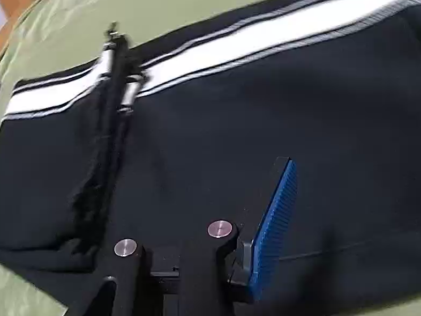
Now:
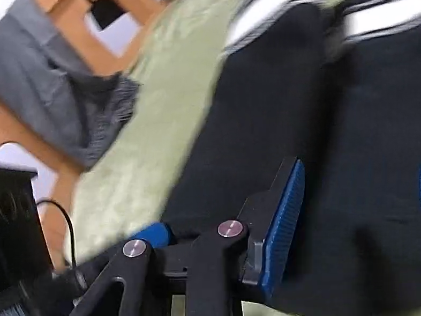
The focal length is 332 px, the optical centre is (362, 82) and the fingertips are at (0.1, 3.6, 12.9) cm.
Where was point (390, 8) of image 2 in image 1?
[220, 44]
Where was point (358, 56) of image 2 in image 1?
[180, 91]
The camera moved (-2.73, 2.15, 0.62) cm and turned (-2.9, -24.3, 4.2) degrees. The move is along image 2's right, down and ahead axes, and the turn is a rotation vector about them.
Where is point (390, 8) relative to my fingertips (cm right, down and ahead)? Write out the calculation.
Match in image 1: (220, 44)
Lens distortion: large, but it has little effect on this depth
Corrected for the turn = (220, 44) rotated by (2.9, 24.3, -4.2) degrees = (365, 35)
Parallax in y = 35 - 8 = 27 px
Pixels from centre = 35 - 82 = -47 px
Depth = (focal length * move down - pixels from centre * move ahead) / parallax = (332 * 2.15 - (-47) * 0.62) / 27 = (713.8 - (-29.14)) / 27 = 742.94 / 27 = 27.5 cm
Right of the camera ~ 2.3 cm
Down from the camera ~ -6.3 cm
From the fingertips = (right, down, depth) - fingertips = (2.3, -6.3, 27.5) - (0.1, 3.6, 12.9) = (2.2, -9.9, 14.6) cm
Between the fingers? no
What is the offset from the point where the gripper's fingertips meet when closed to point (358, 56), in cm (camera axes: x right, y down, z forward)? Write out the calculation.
Match in image 1: (180, 91)
Lens distortion: too large to triangulate
Depth by eye ~ 27.3 cm
Right of the camera = (x - centre x) * depth / focal length = (358 - 362) * 27.3 / 332 = -0.3 cm
Down from the camera = (y - centre y) * depth / focal length = (56 - 82) * 27.3 / 332 = -2.1 cm
From the fingertips = (right, down, depth) - fingertips = (-0.3, -2.1, 27.3) - (0.1, 3.6, 12.9) = (-0.4, -5.7, 14.4) cm
Between the fingers? no
